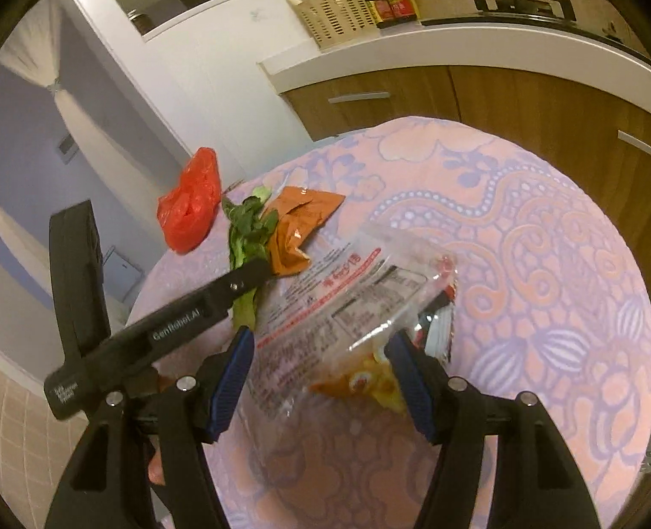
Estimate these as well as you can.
Question: Say the depth of point (414, 435). Give it in cm. Answer in JSON.
Answer: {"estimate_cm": 10.4}

Question: Say the depth of point (330, 114). Give it in cm. Answer in JSON.
Answer: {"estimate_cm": 48.2}

Question: Say the depth of point (163, 228). Give it in cm. Answer in JSON.
Answer: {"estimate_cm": 31.5}

Question: Say the depth of point (431, 65). Give it in cm. Answer in JSON.
Answer: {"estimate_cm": 24.9}

